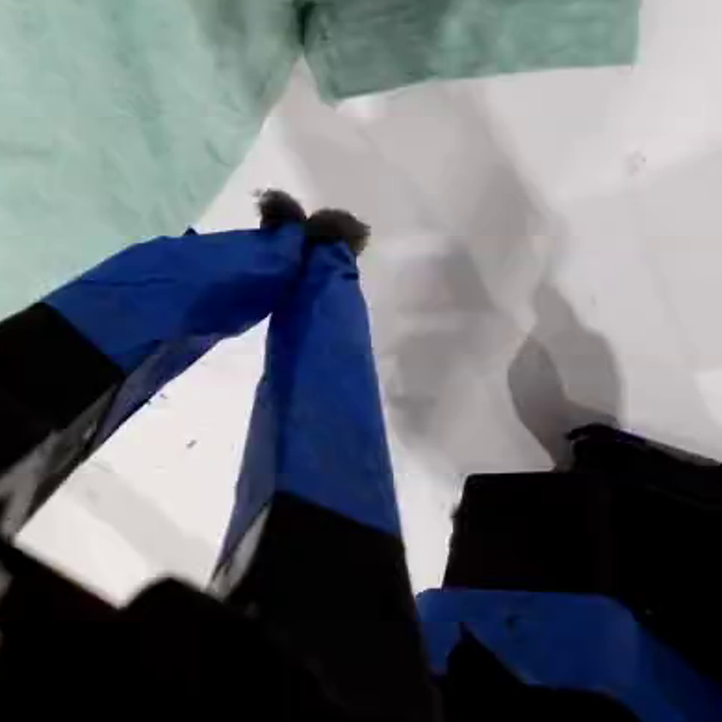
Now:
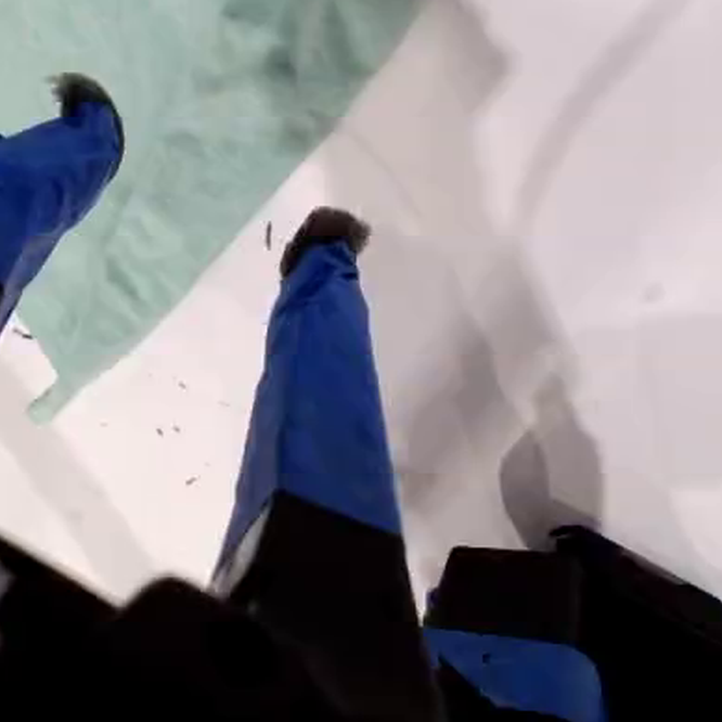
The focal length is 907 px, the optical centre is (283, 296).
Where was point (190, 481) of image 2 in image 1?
[191, 444]
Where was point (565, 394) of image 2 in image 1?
[563, 294]
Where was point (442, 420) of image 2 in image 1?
[435, 340]
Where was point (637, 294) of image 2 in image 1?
[619, 171]
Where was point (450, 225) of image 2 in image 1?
[398, 133]
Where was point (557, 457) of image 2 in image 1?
[564, 358]
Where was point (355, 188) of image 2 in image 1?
[287, 112]
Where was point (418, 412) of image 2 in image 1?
[408, 338]
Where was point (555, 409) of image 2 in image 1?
[556, 312]
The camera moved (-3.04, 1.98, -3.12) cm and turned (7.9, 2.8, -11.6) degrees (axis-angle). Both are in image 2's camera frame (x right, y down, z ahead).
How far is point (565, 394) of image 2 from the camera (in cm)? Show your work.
Match in image 1: (563, 294)
Lens distortion: small
Corrected for the turn = (563, 294) rotated by (-7.9, -2.8, 11.6) degrees = (501, 470)
Disparity in y = 470 − 394 = 76 px
Pixels from centre = 470 − 296 = 174 px
Depth = (focal length × move down − pixels from centre × move ahead) / disparity = (907 × 1.98 − 174 × (-3.12)) / 76 = (1795.86 − (-542.88)) / 76 = 2338.74 / 76 = 30.8 cm
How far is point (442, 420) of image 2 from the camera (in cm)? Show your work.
Match in image 1: (435, 340)
Lens distortion: small
Corrected for the turn = (435, 340) rotated by (-7.9, -2.8, 11.6) degrees = (368, 491)
Disparity in x = 368 − 442 = -74 px
Pixels from centre = 368 − 283 = 85 px
Depth = (focal length × move right − pixels from centre × move ahead) / disparity = (907 × (-3.04) − 85 × (-3.12)) / (-74) = (-2757.28 − (-265.2)) / (-74) = -2492.08 / (-74) = 33.7 cm
